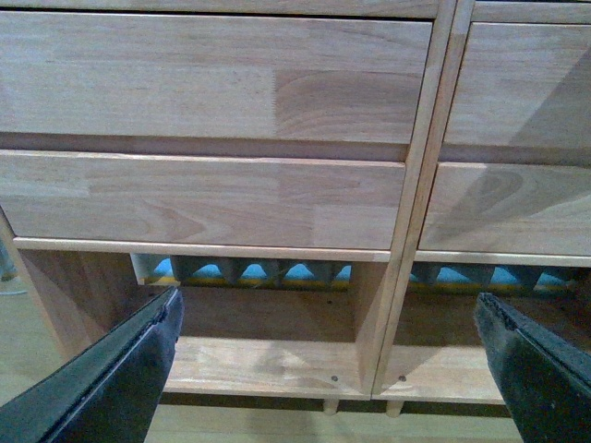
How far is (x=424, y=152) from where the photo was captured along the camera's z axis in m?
0.434

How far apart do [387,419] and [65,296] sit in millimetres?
676

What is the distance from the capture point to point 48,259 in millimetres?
594

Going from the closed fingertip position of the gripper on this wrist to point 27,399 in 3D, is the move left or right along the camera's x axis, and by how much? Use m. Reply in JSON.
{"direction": "left", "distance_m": 0.054}

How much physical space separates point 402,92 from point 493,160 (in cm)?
14.9

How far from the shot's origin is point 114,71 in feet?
1.268

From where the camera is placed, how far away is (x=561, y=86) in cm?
38.8

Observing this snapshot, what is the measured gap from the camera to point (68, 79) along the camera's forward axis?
15.44 inches

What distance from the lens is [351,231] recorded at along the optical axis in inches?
19.52

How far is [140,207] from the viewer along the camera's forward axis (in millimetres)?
481

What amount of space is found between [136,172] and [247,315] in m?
0.514

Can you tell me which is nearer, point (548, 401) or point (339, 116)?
point (548, 401)

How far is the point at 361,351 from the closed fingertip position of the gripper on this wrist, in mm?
681

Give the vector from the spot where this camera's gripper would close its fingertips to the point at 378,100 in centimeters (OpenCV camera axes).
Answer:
(8.1, -15.9, 29.6)

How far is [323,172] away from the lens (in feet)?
1.463

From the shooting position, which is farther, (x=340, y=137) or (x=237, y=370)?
(x=237, y=370)

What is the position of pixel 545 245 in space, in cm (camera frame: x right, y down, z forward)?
(34.6, 2.6, 50.5)

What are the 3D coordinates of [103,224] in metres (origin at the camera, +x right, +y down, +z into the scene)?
(-0.260, -0.003, 0.498)

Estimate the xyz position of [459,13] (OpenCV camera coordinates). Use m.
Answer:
(0.159, -0.207, 0.354)

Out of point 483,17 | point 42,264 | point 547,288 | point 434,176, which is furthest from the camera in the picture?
point 547,288

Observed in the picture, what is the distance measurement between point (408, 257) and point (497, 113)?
21.3 centimetres

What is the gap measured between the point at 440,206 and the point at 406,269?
10.9 cm

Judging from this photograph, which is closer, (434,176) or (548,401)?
(548,401)

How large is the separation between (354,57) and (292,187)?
0.163 meters

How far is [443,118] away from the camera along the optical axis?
0.408m

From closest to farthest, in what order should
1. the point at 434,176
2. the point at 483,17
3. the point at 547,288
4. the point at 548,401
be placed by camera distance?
1. the point at 548,401
2. the point at 483,17
3. the point at 434,176
4. the point at 547,288

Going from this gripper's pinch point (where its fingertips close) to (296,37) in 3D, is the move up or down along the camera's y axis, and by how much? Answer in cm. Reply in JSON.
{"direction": "up", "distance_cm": 21.0}
